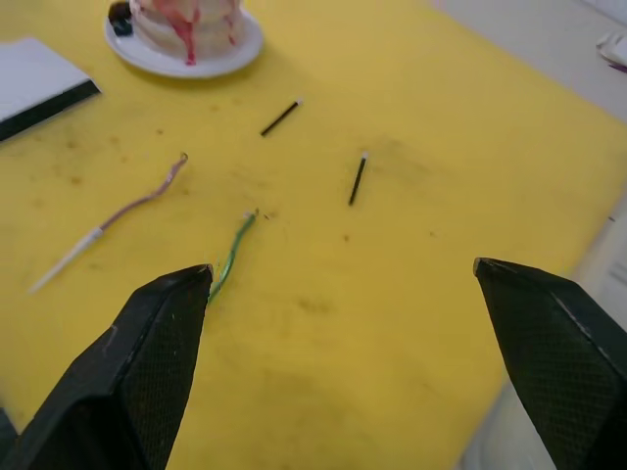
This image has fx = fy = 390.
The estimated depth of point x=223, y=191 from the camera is 25.5cm.
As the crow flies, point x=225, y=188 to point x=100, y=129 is 9.9cm.
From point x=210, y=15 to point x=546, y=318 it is 28.8cm.
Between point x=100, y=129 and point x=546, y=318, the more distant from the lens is point x=100, y=129.
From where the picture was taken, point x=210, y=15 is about 27.2cm away.
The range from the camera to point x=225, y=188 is 25.6cm.
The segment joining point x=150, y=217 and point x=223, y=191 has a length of 4.9cm.
